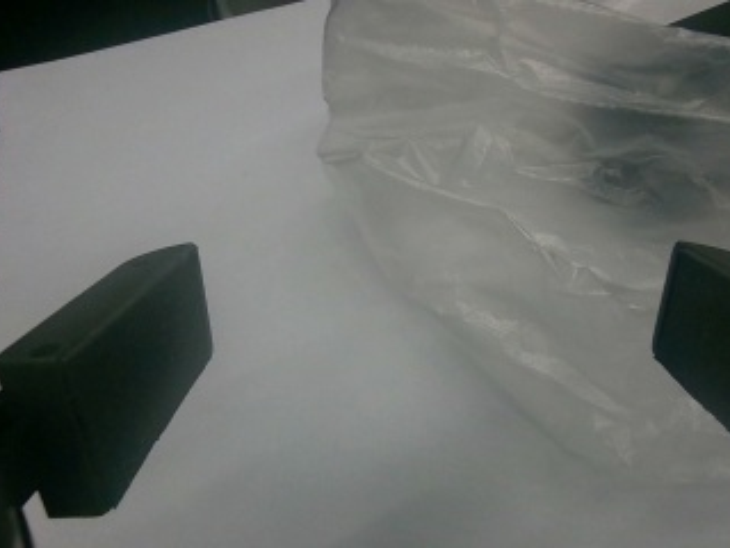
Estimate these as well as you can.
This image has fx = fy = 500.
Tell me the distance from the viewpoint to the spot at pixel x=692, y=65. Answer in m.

about 0.12 meters

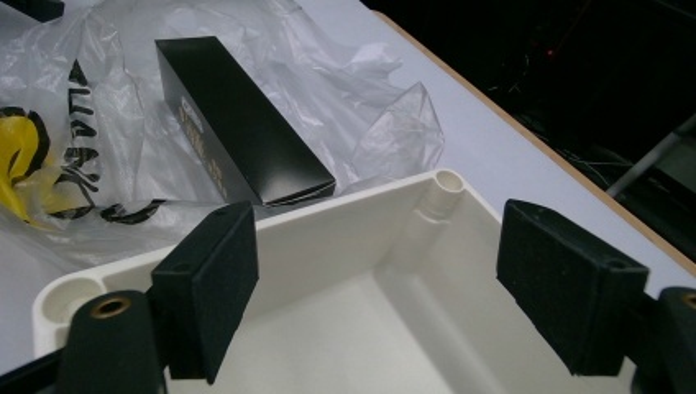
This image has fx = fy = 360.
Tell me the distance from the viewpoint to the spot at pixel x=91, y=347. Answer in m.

about 0.05 meters

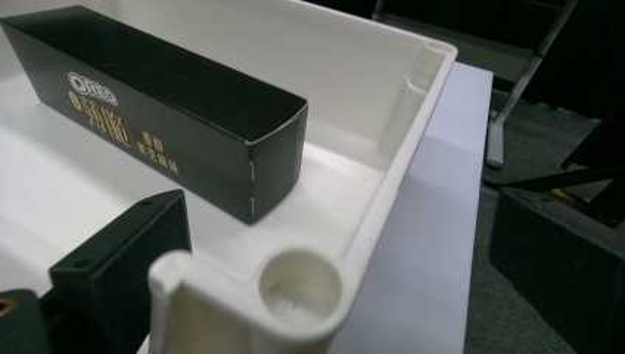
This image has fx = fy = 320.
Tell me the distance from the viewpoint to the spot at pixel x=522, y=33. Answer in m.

about 1.62 meters

